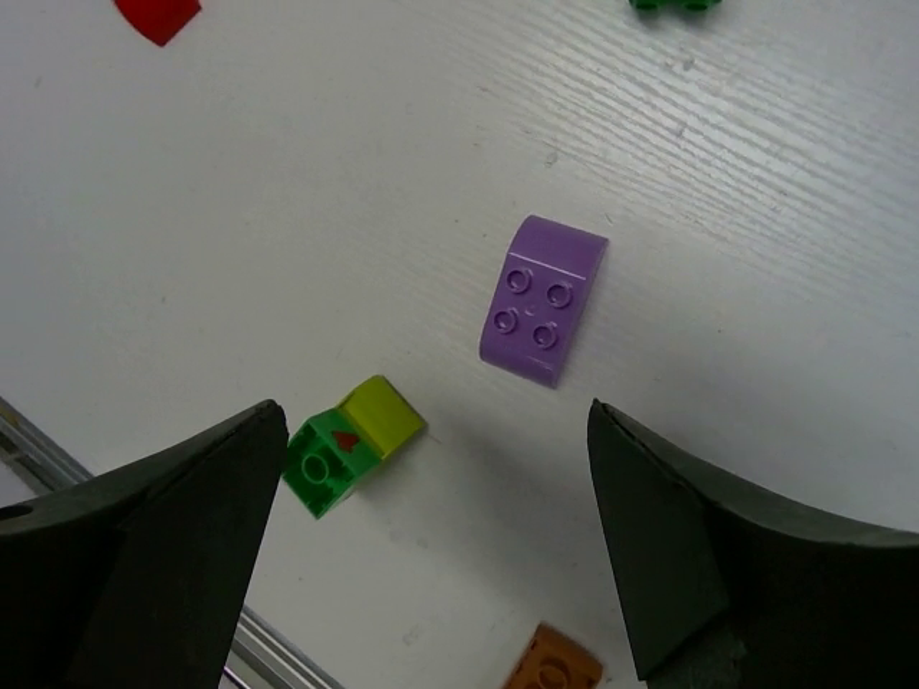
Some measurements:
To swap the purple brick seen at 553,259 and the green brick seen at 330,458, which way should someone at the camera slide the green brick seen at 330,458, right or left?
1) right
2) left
1) right
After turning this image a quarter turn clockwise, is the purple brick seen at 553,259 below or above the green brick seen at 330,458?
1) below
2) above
1) below
